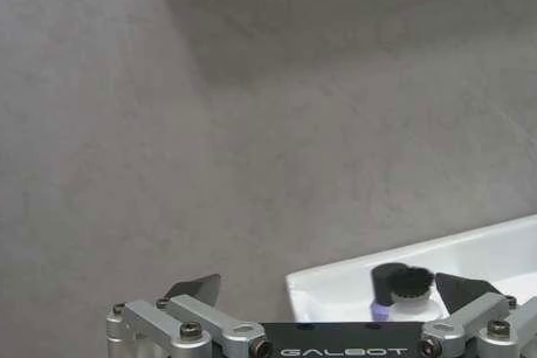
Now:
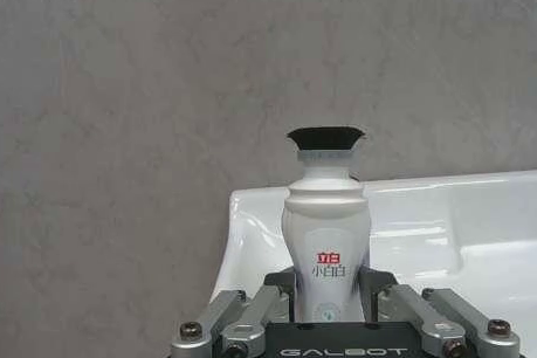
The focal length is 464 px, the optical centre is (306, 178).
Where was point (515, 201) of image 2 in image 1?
[506, 247]
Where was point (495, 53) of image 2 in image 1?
[471, 136]
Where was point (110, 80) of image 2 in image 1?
[179, 202]
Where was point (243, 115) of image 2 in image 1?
[287, 213]
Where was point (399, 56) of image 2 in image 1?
[400, 150]
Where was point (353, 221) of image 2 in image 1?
[427, 306]
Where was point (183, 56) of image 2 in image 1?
[235, 176]
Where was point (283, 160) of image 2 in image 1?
[322, 244]
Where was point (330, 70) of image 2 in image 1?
[350, 169]
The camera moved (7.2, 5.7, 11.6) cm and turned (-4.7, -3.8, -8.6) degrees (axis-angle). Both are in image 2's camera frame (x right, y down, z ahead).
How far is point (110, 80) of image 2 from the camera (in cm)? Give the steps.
In image 1: (179, 202)
Lens distortion: small
Corrected for the turn = (179, 202) rotated by (4.7, 3.8, 8.6) degrees = (212, 147)
Shift in x = 212 - 110 = 102 px
Pixels from centre = 212 - 306 = -94 px
Depth = (focal length * move right - pixels from centre * move ahead) / shift = (464 * 7.2 - (-94) * 11.6) / 102 = (3340.8 - (-1090.4)) / 102 = 4431.2 / 102 = 43.4 cm
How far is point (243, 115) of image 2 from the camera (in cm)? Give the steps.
In image 1: (287, 213)
Lens distortion: small
Corrected for the turn = (287, 213) rotated by (4.7, 3.8, 8.6) degrees = (316, 174)
Shift in x = 316 - 243 = 73 px
Pixels from centre = 316 - 306 = 10 px
Depth = (focal length * move right - pixels from centre * move ahead) / shift = (464 * 7.2 - 10 * 11.6) / 73 = (3340.8 - 116) / 73 = 3224.8 / 73 = 44.2 cm
